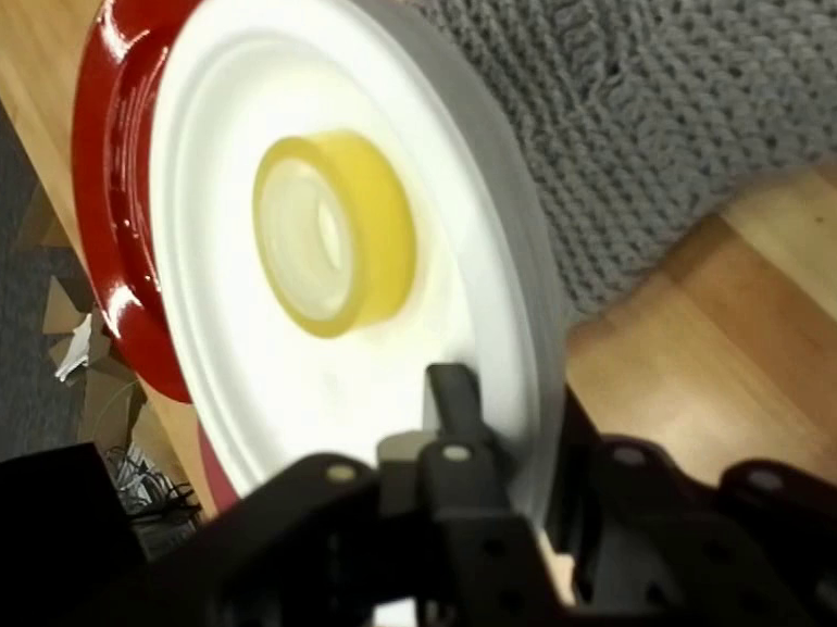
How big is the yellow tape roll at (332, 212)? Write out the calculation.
True span ~ 4.6 cm
Edge pixels: (310, 136), (357, 326)
Span in the image = sqrt((357 - 310)**2 + (326 - 136)**2) = 196 px
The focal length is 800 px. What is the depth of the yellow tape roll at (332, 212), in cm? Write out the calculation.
Depth = focal length * true span / span in the image = 800 * 4.6 / 196 = 18.8 cm
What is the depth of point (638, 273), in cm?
25.4
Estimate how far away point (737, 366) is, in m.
0.25
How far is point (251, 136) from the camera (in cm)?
21.3
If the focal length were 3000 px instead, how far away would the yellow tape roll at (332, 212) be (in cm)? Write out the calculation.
Depth = focal length * true span / span in the image = 3000 * 4.6 / 196 = 70.4 cm
